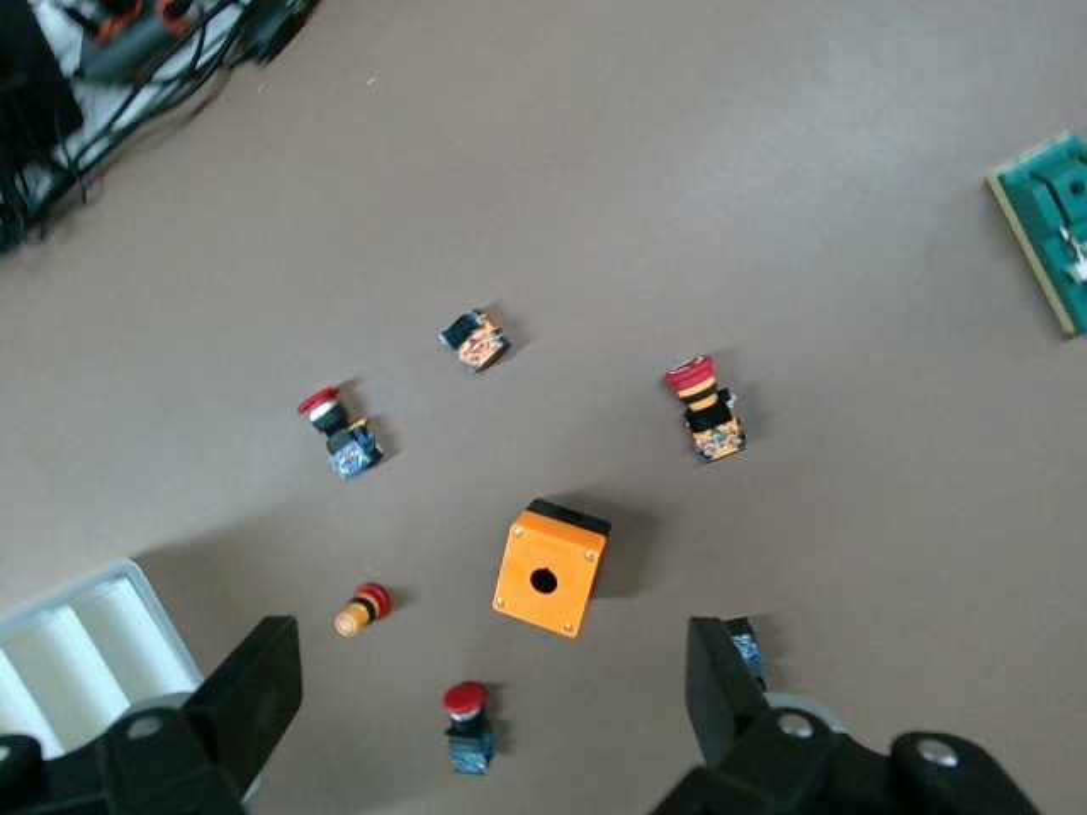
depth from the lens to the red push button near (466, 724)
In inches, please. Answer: about 23.8 inches
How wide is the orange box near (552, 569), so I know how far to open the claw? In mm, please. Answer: about 75 millimetres
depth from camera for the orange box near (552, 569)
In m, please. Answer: about 0.506 metres
